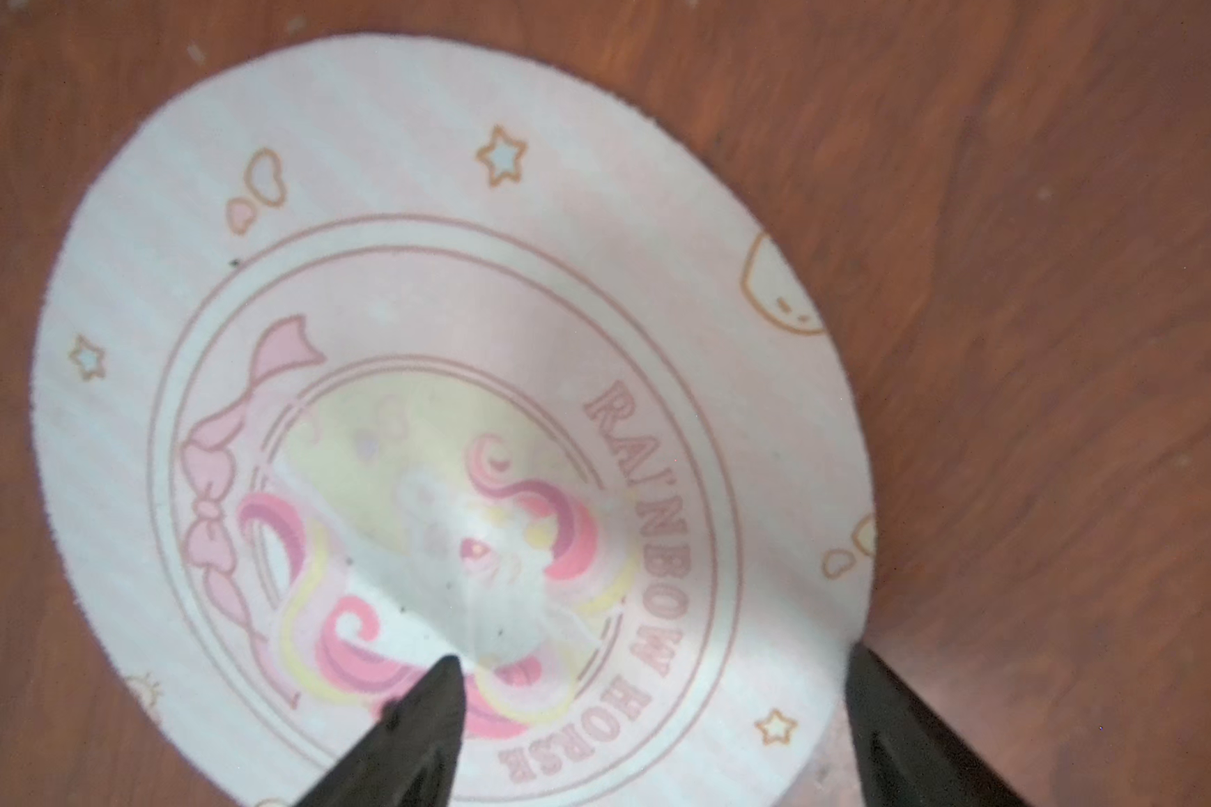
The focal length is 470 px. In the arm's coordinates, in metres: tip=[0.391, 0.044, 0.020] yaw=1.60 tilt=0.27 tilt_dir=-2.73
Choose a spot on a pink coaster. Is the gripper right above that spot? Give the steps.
Pink coaster: at (443, 393)
Going straight down, the gripper lands at: (660, 655)
Gap right in the picture ≈ -0.041 m
Gap up in the picture ≈ 0.052 m
Picture right, in the arm's axes = (cos(yaw), sin(yaw)) = (cos(1.60), sin(1.60)) = (-0.029, 1.000)
Picture up, in the arm's axes = (-sin(yaw), cos(yaw)) = (-1.000, -0.029)
Move = gap right × picture right + gap up × picture up = -0.041 × (-0.029, 1.000) + 0.052 × (-1.000, -0.029) = (-0.051, -0.043) m
Goal = tip + move = (0.391, 0.044) + (-0.051, -0.043) = (0.340, 0.001) m
Length of the move = √((-0.051)² + (-0.043)²) = 0.067 m
Lined up (within 0.02 m)? 0.067 ≥ 0.02, so no
